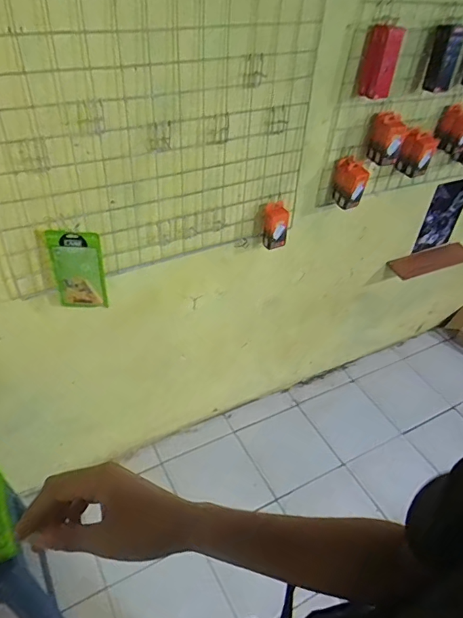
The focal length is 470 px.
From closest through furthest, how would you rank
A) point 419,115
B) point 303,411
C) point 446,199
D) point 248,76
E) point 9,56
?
1. point 9,56
2. point 248,76
3. point 419,115
4. point 446,199
5. point 303,411

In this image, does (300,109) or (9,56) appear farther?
(300,109)

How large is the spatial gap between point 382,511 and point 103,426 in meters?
1.085

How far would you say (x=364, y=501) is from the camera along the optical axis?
177.6 centimetres

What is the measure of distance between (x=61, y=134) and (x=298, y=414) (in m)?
1.400

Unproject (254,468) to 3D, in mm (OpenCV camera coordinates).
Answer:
(87, 594, 1758)

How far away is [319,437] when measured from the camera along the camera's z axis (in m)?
1.887

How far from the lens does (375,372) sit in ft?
6.878

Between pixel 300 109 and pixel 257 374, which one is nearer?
pixel 300 109

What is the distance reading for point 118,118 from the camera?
93.1 cm

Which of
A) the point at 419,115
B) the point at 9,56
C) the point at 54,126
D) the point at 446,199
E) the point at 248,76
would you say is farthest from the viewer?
the point at 446,199

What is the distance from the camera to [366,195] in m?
1.474

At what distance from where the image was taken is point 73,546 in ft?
1.275

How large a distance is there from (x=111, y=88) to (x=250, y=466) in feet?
4.461

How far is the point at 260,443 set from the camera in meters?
1.828

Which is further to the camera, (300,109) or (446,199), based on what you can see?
(446,199)

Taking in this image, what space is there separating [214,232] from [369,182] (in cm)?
52.9

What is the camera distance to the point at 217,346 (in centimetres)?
163.6

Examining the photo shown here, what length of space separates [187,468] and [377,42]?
1.420 m

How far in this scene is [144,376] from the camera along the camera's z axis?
1545 mm

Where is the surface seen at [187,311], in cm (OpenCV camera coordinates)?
(-13.6, 0.7, 144.7)

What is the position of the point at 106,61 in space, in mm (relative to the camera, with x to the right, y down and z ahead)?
(-232, -461, 876)

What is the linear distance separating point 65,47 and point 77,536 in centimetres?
80.1
